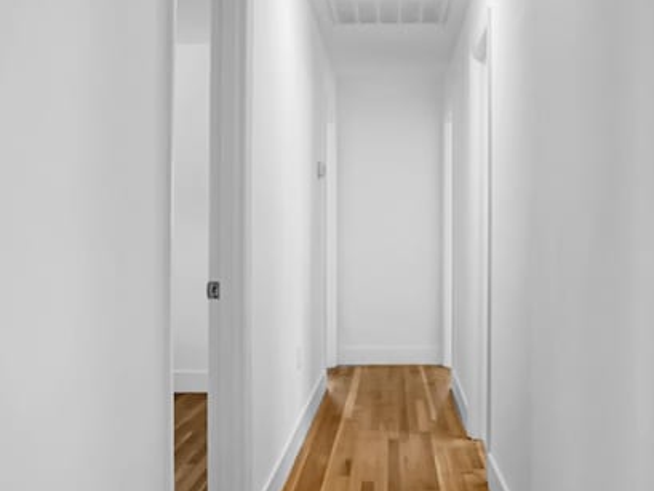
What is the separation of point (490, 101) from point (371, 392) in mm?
2673

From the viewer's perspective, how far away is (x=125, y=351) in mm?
1389

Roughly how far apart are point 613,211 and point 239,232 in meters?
1.40

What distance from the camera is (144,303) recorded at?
4.87 feet

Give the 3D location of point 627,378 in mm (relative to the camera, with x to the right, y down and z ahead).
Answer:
(613, 271, 1339)

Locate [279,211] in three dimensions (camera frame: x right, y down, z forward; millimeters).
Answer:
(-219, -158, 3217)

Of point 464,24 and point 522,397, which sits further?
point 464,24

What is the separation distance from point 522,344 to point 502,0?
1.47 metres

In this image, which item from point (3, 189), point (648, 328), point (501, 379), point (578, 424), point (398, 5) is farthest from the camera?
point (398, 5)

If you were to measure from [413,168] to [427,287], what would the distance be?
108 centimetres

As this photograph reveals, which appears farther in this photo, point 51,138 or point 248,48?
point 248,48

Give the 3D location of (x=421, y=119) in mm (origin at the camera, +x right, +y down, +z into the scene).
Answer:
(862, -1150, 6122)

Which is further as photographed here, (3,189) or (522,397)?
(522,397)

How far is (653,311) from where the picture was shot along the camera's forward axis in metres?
1.21

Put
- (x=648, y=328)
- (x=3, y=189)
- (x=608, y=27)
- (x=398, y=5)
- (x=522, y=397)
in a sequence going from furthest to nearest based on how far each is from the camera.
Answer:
(x=398, y=5) → (x=522, y=397) → (x=608, y=27) → (x=648, y=328) → (x=3, y=189)

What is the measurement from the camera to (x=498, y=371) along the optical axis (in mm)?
3043

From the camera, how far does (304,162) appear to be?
4.05 metres

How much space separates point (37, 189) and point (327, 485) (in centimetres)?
256

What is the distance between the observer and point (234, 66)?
246 centimetres

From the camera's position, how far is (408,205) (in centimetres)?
613

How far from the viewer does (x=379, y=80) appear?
6109 mm

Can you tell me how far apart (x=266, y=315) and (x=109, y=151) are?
1.69 m

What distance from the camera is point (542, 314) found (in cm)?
213
